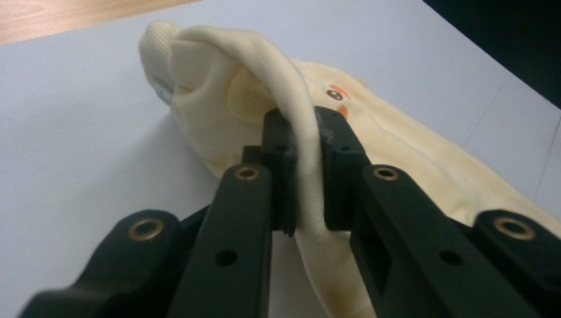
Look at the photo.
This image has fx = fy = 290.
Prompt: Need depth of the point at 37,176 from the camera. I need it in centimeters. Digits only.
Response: 16.8

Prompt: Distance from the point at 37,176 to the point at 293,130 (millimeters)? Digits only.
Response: 163

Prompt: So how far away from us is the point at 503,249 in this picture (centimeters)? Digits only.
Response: 5.8

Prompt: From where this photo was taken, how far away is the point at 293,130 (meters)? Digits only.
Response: 0.102

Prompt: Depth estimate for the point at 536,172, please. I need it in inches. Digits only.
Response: 13.4

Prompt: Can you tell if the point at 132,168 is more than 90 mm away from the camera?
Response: Yes

